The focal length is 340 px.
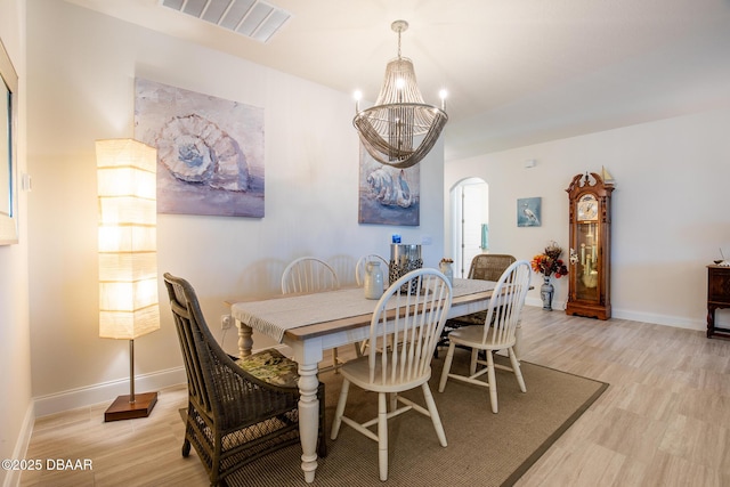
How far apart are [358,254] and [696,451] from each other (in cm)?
273

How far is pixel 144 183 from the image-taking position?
2.08 meters

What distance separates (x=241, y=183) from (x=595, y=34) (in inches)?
112

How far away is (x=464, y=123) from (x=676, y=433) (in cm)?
359

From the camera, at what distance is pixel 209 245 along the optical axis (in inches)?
104

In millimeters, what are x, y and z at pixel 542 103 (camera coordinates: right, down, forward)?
(1911, -1512, 3678)

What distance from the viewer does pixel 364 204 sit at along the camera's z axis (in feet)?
11.9

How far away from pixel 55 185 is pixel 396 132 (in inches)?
84.0

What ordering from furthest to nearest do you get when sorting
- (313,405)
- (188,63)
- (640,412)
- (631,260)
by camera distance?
(631,260)
(188,63)
(640,412)
(313,405)

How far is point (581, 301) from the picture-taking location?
4.69 m

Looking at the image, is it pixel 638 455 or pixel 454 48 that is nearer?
pixel 638 455

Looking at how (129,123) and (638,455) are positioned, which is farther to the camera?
(129,123)

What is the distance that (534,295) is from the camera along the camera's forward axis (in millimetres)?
5461

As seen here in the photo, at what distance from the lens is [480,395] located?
91.7 inches

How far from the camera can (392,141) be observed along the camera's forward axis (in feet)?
7.09

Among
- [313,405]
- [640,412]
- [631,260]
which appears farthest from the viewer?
[631,260]

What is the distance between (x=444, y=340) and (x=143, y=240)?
100 inches

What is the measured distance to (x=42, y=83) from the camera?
81.4 inches

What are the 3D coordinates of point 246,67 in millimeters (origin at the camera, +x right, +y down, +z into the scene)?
(-983, -1463, 2844)

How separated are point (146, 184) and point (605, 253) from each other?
5094 millimetres

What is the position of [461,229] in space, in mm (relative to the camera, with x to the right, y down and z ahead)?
(2014, -286, 7133)

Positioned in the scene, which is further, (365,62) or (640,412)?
(365,62)

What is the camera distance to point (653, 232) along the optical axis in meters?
4.31
